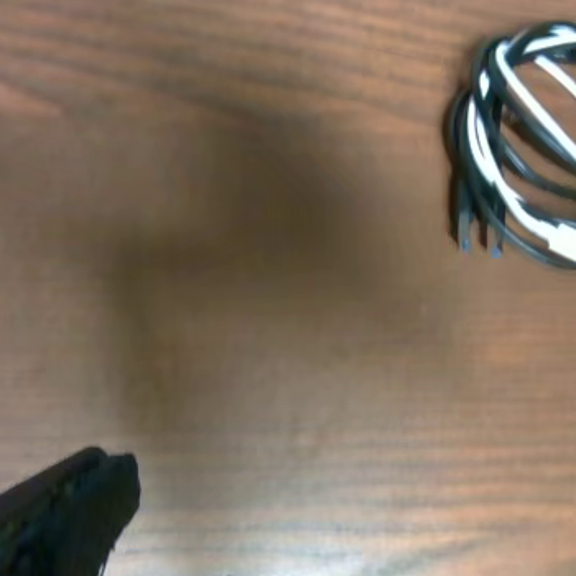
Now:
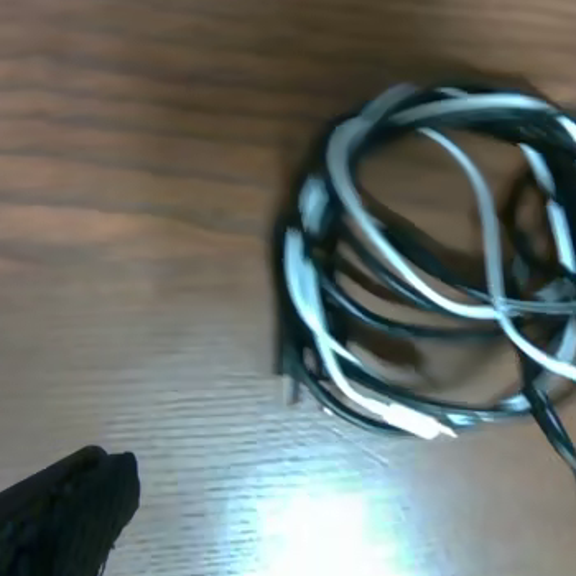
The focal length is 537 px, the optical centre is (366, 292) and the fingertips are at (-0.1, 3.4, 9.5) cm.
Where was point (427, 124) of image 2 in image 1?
[547, 54]
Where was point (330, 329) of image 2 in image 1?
[504, 179]
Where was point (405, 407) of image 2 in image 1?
[569, 227]
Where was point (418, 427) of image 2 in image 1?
[574, 249]
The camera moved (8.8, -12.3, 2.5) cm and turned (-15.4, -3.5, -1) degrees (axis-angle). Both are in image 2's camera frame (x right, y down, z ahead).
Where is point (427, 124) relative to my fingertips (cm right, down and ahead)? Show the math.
Same point in image 1: (547, 54)
Lens distortion: small
Without the rotation = (547, 54) rotated by (15.4, 3.5, 1) degrees = (628, -153)
Shift in y = -153 - 124 = -277 px
Pixels from centre = -153 - 292 = -445 px
Depth = (focal length * move down - pixels from centre * move ahead) / shift = (537 * (-12.3) - (-445) * 2.5) / (-277) = (-6605.1 - (-1112.5)) / (-277) = -5492.6 / (-277) = 19.8 cm
Right of the camera = (x - centre x) * depth / focal length = (427 - 366) * 19.8 / 537 = 2.2 cm
Down from the camera = (y - centre y) * depth / focal length = (124 - 292) * 19.8 / 537 = -6.2 cm
From the fingertips = (right, down, depth) - fingertips = (2.2, -6.2, 19.8) - (-0.1, 3.4, 9.5) = (2.3, -9.6, 10.3) cm
Between the fingers? no
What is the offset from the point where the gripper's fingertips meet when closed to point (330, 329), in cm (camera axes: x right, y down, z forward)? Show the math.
Same point in image 1: (504, 179)
Lens distortion: small
Without the rotation = (504, 179) rotated by (15.4, 3.5, 1) degrees = (559, 14)
Shift in y = 14 - 329 = -315 px
Pixels from centre = 14 - 292 = -278 px
Depth = (focal length * move down - pixels from centre * move ahead) / shift = (537 * (-12.3) - (-278) * 2.5) / (-315) = (-6605.1 - (-695)) / (-315) = -5910.1 / (-315) = 18.8 cm
Right of the camera = (x - centre x) * depth / focal length = (330 - 366) * 18.8 / 537 = -1.3 cm
Down from the camera = (y - centre y) * depth / focal length = (329 - 292) * 18.8 / 537 = 1.3 cm
From the fingertips = (right, down, depth) - fingertips = (-1.3, 1.3, 18.8) - (-0.1, 3.4, 9.5) = (-1.2, -2.1, 9.3) cm
Between the fingers? no
